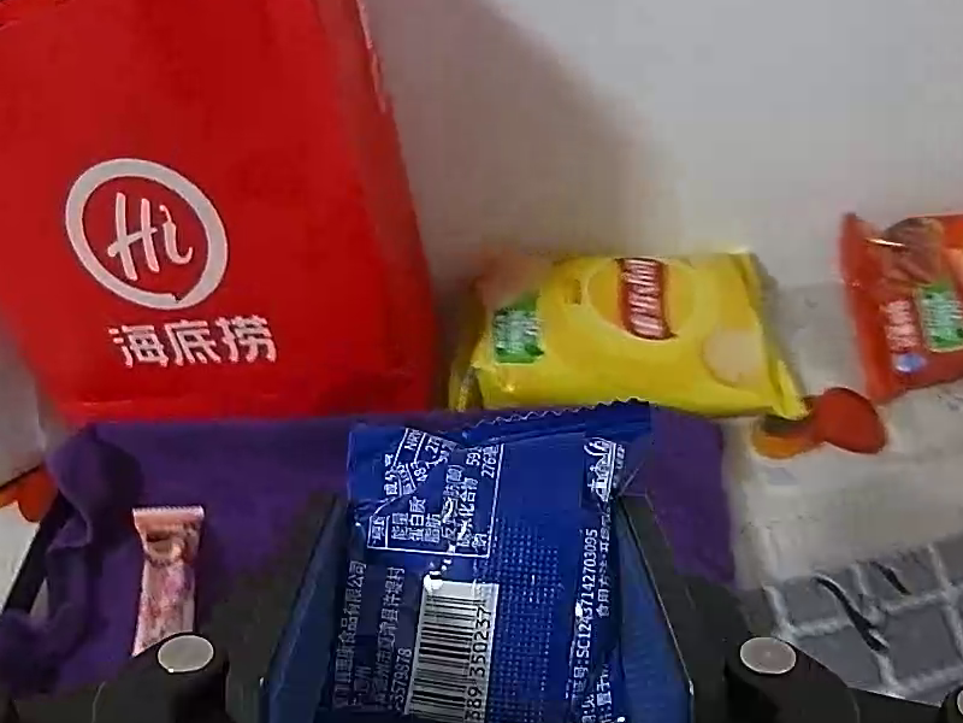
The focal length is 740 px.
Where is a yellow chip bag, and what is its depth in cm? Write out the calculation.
Position in the image: (585, 328)
Opposite edges: (477, 331), (767, 336)
Size in pixels = sqrt((767 - 477)**2 + (336 - 331)**2) = 290 px
True size ~ 16.1 cm
Depth = focal length * true size / size in pixels = 740 * 16.1 / 290 = 41.1 cm
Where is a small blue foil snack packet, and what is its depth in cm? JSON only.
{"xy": [478, 585], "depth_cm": 9.8}
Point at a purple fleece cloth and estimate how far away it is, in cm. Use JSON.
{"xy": [252, 475], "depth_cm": 38.4}
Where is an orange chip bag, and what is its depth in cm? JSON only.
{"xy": [953, 295], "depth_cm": 37.9}
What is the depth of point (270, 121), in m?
0.28
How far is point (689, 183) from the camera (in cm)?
42.6
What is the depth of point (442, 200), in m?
0.43
